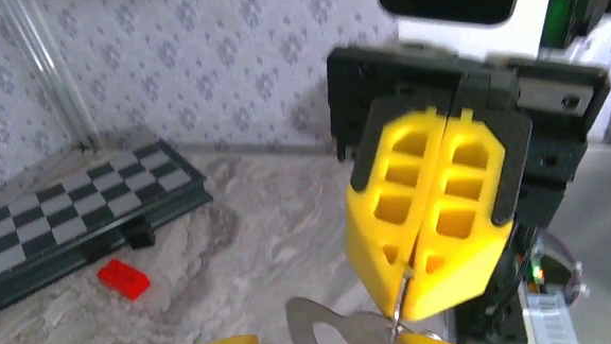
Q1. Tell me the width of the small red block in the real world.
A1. 3.3cm.

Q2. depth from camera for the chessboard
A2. 56.4cm.

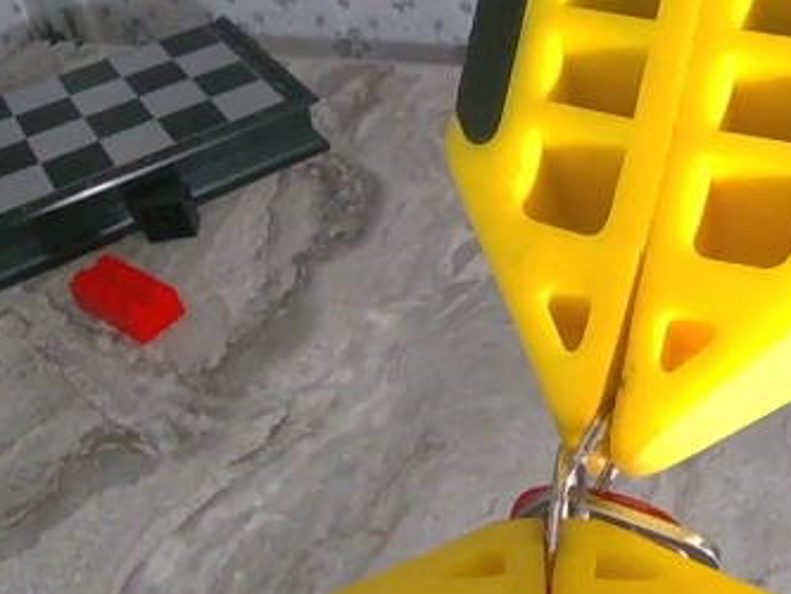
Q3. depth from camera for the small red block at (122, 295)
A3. 53.6cm.

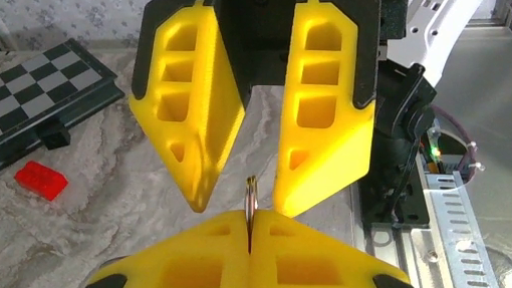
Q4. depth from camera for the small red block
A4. 50.9cm.

